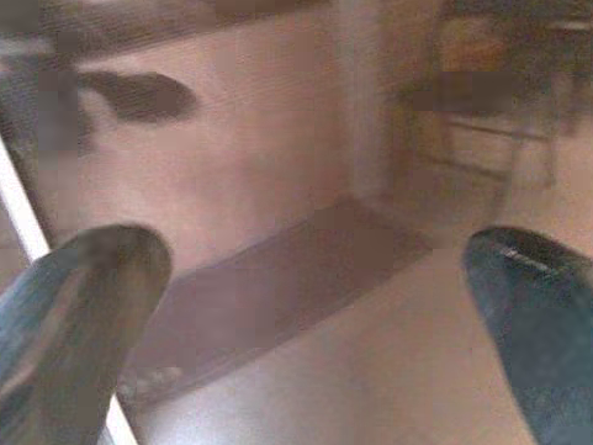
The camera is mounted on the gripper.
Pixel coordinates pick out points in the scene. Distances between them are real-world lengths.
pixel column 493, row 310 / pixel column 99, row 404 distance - 6.3 cm
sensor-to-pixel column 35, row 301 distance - 6.4 cm
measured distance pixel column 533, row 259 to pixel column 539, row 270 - 0.2 cm
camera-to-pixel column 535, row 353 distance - 7.9 cm
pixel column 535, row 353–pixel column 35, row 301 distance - 7.3 cm
